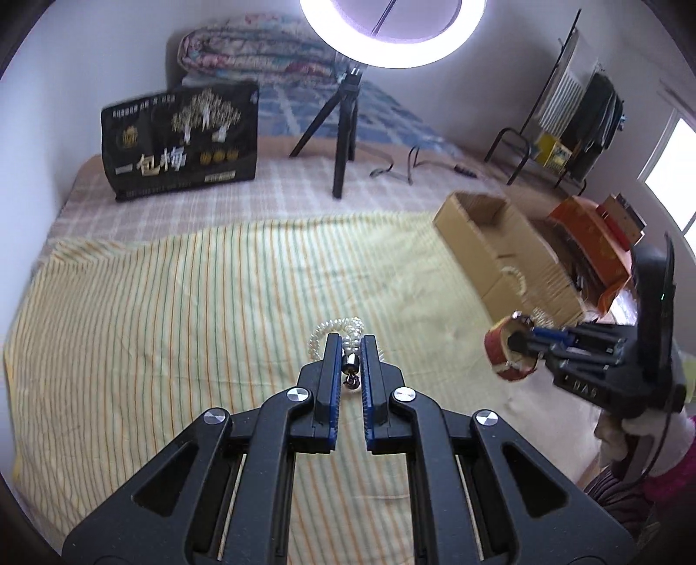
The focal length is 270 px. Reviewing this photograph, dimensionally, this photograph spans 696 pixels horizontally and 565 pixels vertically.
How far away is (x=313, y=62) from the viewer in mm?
814

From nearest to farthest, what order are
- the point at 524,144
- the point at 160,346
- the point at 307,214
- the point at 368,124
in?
the point at 160,346 < the point at 307,214 < the point at 368,124 < the point at 524,144

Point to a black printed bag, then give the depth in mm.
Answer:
(181, 139), 276 mm

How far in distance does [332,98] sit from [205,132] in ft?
0.639

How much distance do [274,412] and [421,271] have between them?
0.296m

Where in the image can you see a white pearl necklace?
(344, 330)

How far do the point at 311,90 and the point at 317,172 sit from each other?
0.683 metres

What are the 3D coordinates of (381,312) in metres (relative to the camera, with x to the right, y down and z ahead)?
(0.035, 0.041, 0.283)

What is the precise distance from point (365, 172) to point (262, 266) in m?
0.287

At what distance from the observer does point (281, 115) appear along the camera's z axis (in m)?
0.604

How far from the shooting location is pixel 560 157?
1.612m

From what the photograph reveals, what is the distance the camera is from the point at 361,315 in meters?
0.274

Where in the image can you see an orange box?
[596, 244]

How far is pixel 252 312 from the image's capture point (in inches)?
9.61

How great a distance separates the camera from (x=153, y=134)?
250 mm

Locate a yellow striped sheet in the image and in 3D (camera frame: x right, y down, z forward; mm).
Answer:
[196,304], at (-148, 30, 229)

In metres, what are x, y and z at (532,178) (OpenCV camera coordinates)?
(1.836, -0.962, 2.097)

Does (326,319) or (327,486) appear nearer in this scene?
(327,486)

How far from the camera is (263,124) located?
536mm

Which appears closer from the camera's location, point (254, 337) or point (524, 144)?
point (254, 337)

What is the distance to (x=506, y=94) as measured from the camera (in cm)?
153.5

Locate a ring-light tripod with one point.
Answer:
(343,132)
